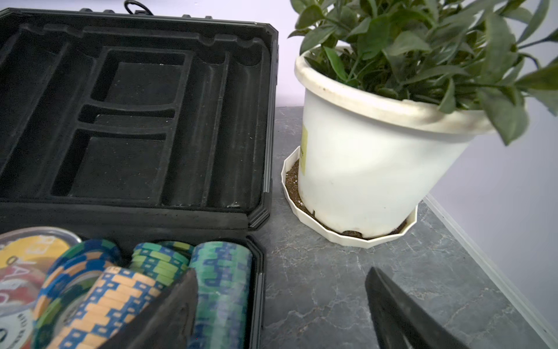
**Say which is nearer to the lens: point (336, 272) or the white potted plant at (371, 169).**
The white potted plant at (371, 169)

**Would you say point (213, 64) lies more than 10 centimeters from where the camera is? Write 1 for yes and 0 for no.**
1

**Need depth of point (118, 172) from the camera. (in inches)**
7.6 inches

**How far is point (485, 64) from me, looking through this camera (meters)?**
0.083 meters

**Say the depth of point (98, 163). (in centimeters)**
19.8 centimeters

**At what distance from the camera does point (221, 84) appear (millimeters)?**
234 millimeters

